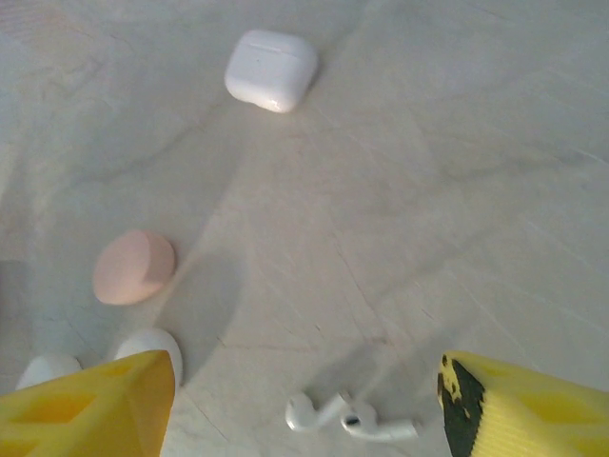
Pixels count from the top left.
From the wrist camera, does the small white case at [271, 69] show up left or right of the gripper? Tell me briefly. To grasp the small white case at [271, 69], the jaws have to slide left.
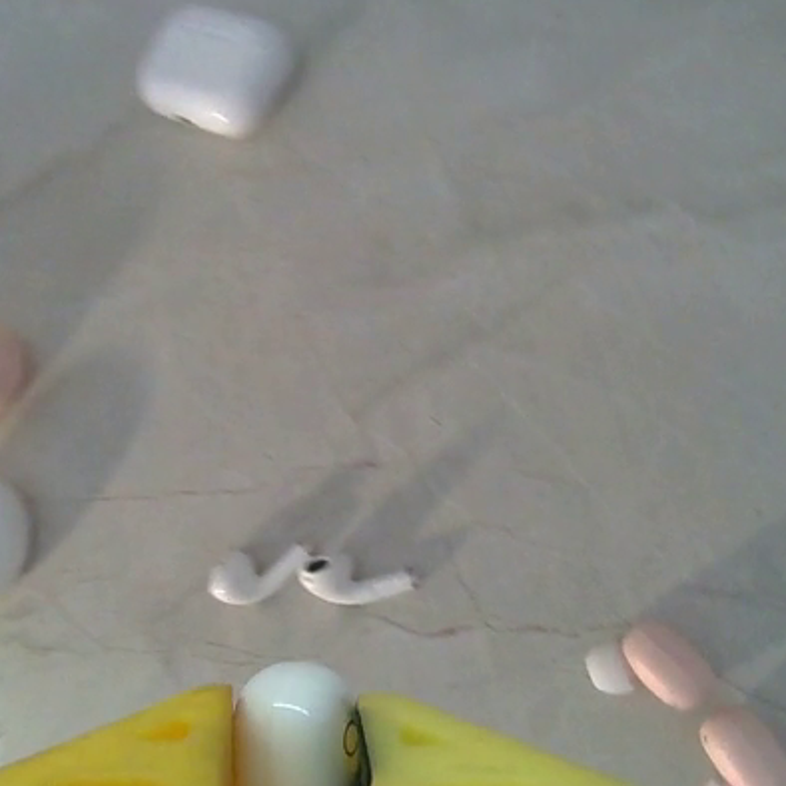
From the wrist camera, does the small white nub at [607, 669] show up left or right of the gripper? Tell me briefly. To grasp the small white nub at [607, 669], the jaws have to slide right.
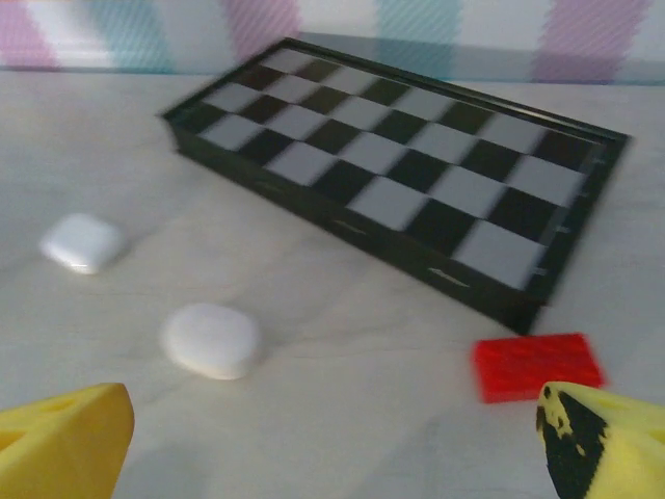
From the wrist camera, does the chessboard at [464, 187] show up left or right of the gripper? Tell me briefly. To grasp the chessboard at [464, 187], the jaws have to slide right.
